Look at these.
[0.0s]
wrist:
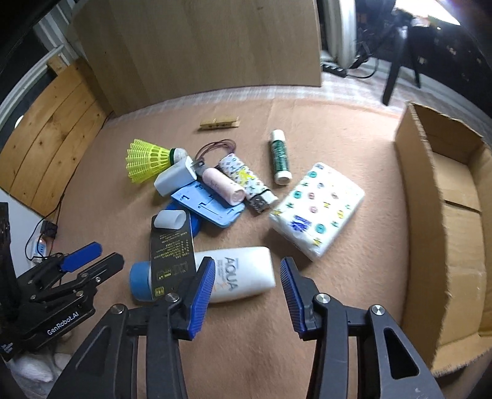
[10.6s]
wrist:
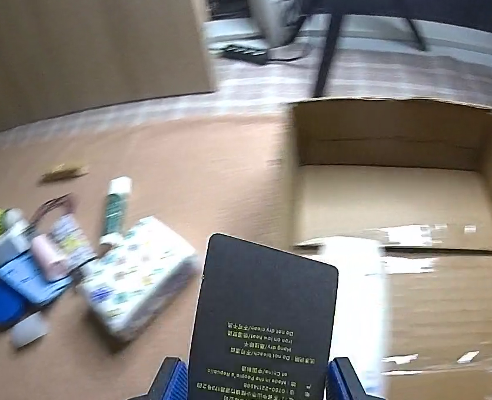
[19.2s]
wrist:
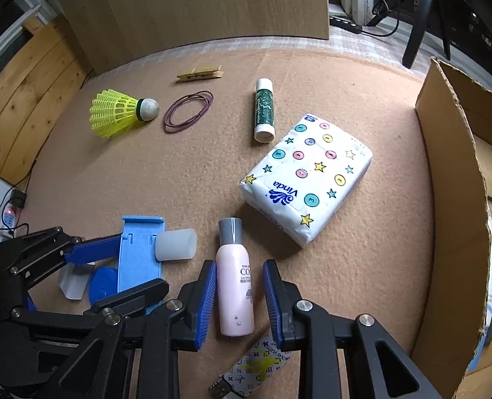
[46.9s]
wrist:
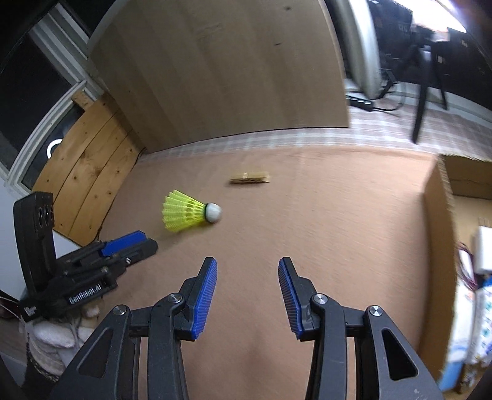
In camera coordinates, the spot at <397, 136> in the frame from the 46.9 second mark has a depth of 21 centimetres.
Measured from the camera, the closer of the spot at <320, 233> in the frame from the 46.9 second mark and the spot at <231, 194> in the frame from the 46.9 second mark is the spot at <320, 233> in the frame from the 46.9 second mark.
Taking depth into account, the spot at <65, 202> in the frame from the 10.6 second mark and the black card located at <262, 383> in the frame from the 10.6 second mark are 30 centimetres apart.
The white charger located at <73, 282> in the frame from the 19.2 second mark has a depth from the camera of 14 centimetres.
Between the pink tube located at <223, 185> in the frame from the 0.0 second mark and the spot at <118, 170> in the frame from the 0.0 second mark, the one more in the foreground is the pink tube located at <223, 185> in the frame from the 0.0 second mark.
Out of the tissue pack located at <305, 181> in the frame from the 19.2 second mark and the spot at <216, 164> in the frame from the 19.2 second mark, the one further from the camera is the spot at <216, 164> in the frame from the 19.2 second mark.
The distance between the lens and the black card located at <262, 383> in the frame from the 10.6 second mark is 11 centimetres.
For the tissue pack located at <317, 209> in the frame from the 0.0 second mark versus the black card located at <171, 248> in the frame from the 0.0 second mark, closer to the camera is the tissue pack.
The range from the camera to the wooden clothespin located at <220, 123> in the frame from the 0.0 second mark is 25 centimetres.
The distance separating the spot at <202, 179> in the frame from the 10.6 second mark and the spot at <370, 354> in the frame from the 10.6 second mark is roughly 20 centimetres.
